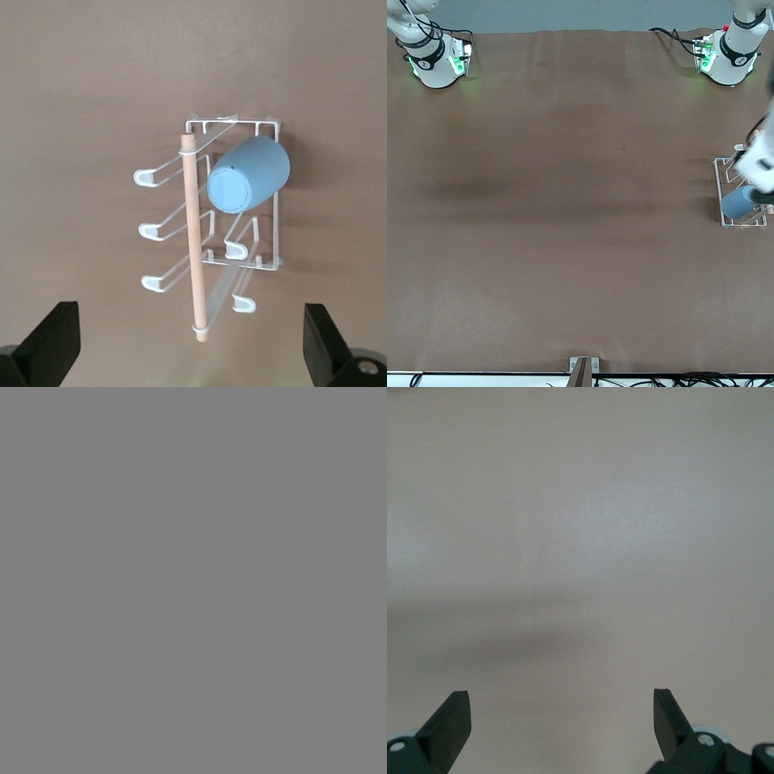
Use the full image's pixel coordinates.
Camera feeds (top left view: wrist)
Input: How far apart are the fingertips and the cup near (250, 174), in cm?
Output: From the end effector fingertips to the cup near (250, 174) it is 24.7 centimetres.
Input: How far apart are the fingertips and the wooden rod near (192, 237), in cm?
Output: From the end effector fingertips to the wooden rod near (192, 237) it is 25.1 centimetres.
